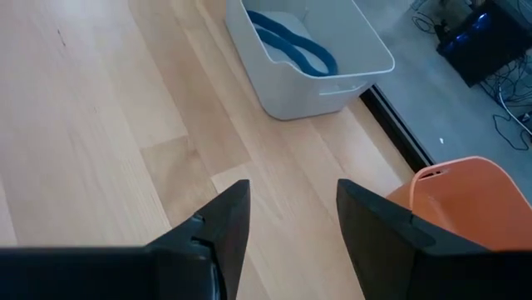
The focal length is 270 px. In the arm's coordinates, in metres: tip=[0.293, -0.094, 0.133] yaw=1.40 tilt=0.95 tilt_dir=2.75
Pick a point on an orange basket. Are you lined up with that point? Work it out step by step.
Orange basket: at (460, 194)
Spot straight below the gripper: (226, 257)
Error right in the image ~ 0.253 m
Error up in the image ~ 0.075 m
Image right, in the arm's axes = (cos(yaw), sin(yaw)) = (cos(1.40), sin(1.40)) = (0.170, 0.985)
Image up, in the arm's axes = (-sin(yaw), cos(yaw)) = (-0.985, 0.170)
Move = error right * image right + error up * image up = 0.253 * (0.170, 0.985) + 0.075 * (-0.985, 0.170) = (-0.031, 0.262) m
Goal = tip + move = (0.293, -0.094) + (-0.031, 0.262) = (0.262, 0.168) m
Distance to move = sqrt((-0.031)**2 + 0.262**2) = 0.264 m
Lined up (within 0.02 m)? 0.264 >= 0.02, so no
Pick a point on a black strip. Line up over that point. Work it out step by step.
Black strip: at (412, 151)
Spot straight below the gripper: (226, 257)
Error right in the image ~ 0.226 m
Error up in the image ~ 0.138 m
Image right, in the arm's axes = (cos(yaw), sin(yaw)) = (cos(1.40), sin(1.40)) = (0.170, 0.985)
Image up, in the arm's axes = (-sin(yaw), cos(yaw)) = (-0.985, 0.170)
Move = error right * image right + error up * image up = 0.226 * (0.170, 0.985) + 0.138 * (-0.985, 0.170) = (-0.098, 0.246) m
Goal = tip + move = (0.293, -0.094) + (-0.098, 0.246) = (0.195, 0.152) m
Distance to move = sqrt((-0.098)**2 + 0.246**2) = 0.265 m
Lined up to begin with (within 0.02 m)? 0.265 >= 0.02, so no
